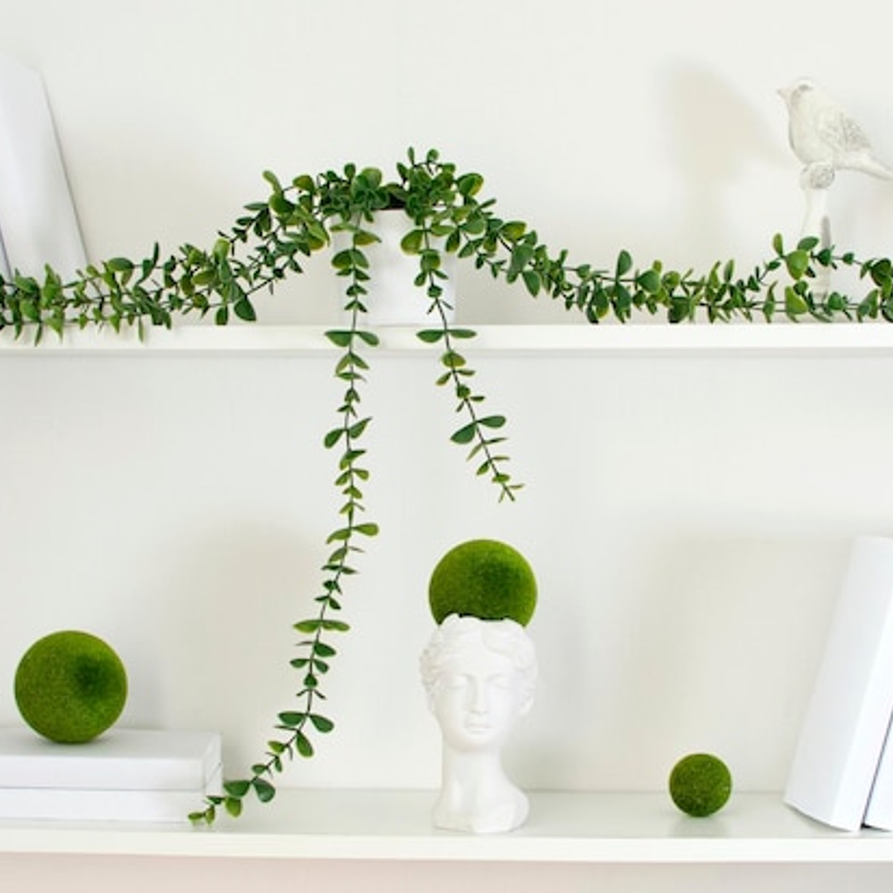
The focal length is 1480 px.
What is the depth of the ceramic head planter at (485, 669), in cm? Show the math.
Edge pixels: (478, 539), (478, 834)
Real span ~ 23.0 cm
Apparent span = 834 - 539 = 295 px
Depth = focal length * real span / apparent span = 1480 * 23.0 / 295 = 115.4 cm
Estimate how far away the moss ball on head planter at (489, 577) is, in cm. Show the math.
Edge pixels: (427, 586), (538, 587)
Real span ~ 8.7 cm
Apparent span = sqrt((538 - 427)**2 + (587 - 586)**2) = 111 px
Depth = focal length * real span / apparent span = 1480 * 8.7 / 111 = 116.0 cm
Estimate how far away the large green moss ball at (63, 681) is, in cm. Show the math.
Edge pixels: (12, 687), (128, 687)
Real span ~ 9.3 cm
Apparent span = 128 - 12 = 116 px
Depth = focal length * real span / apparent span = 1480 * 9.3 / 116 = 118.7 cm
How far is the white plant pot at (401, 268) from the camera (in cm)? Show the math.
Edge pixels: (400, 209), (400, 327)
Real span ~ 9.0 cm
Apparent span = 327 - 209 = 118 px
Depth = focal length * real span / apparent span = 1480 * 9.0 / 118 = 112.9 cm
